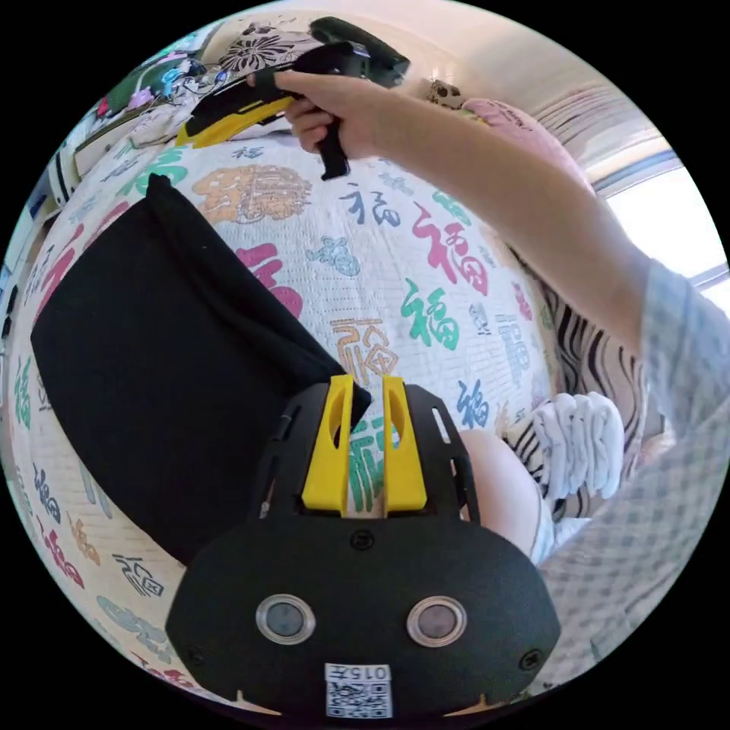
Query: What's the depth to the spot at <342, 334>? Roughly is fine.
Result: I'd estimate 10 inches.
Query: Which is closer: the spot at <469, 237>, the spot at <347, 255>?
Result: The spot at <347, 255> is the nearer one.
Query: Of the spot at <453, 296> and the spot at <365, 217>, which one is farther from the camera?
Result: I think the spot at <453, 296>.
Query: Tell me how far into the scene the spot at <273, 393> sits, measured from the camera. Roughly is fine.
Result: Maybe 8 inches.
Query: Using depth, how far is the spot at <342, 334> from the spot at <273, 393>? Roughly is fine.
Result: About 4 inches.
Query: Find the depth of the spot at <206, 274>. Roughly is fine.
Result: Looks like 7 inches.
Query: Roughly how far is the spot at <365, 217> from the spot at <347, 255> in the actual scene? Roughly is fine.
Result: The distance is about 4 inches.
